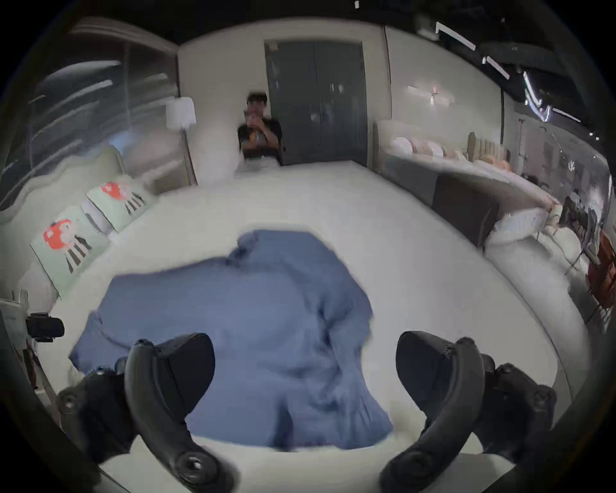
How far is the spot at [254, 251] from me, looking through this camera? 15.7 inches or so.
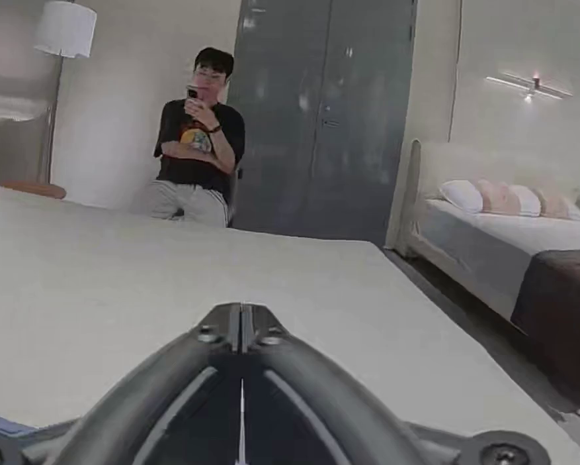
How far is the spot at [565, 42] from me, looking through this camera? 113.3 inches or so.
